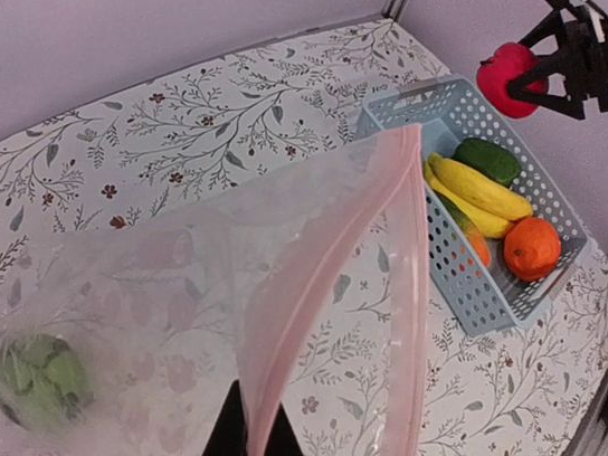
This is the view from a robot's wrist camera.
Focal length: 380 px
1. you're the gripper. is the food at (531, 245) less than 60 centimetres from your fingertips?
Yes.
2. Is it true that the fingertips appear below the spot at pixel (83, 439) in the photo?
No.
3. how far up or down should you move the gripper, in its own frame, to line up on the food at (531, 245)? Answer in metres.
Down 0.11 metres.
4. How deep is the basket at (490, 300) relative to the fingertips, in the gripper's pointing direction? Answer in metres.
0.17 metres.
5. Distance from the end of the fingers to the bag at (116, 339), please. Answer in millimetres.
259 millimetres.
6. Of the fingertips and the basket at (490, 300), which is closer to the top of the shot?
The basket at (490, 300).
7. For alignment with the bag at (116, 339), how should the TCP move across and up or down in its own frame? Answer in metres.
Left 0.12 metres; down 0.16 metres.
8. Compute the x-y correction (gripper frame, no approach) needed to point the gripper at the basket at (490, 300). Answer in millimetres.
Right 224 millimetres; down 128 millimetres.
